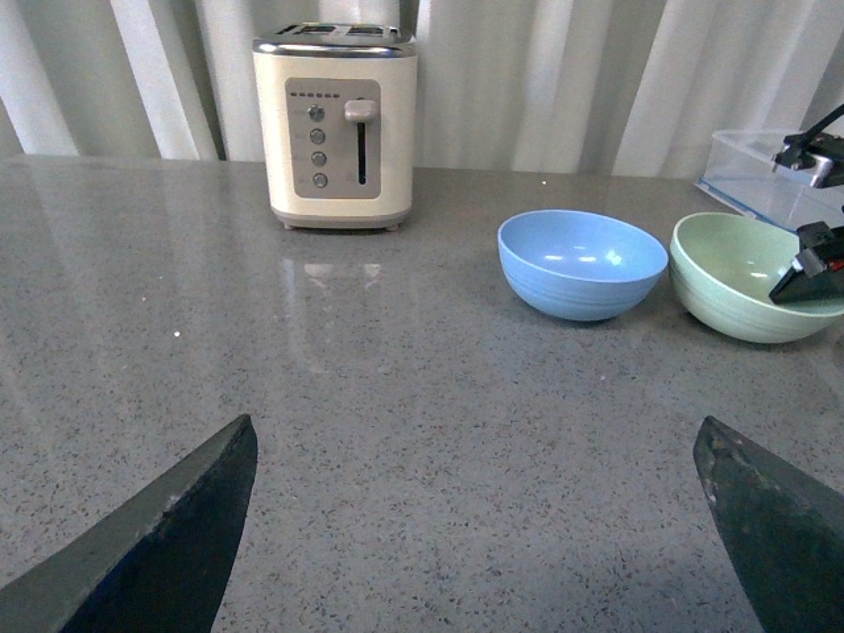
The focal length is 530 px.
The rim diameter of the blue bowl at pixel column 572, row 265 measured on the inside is 13 cm.
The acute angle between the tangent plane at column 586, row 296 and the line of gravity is 14 degrees.
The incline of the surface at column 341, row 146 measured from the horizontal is 88 degrees.
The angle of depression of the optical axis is 32 degrees.
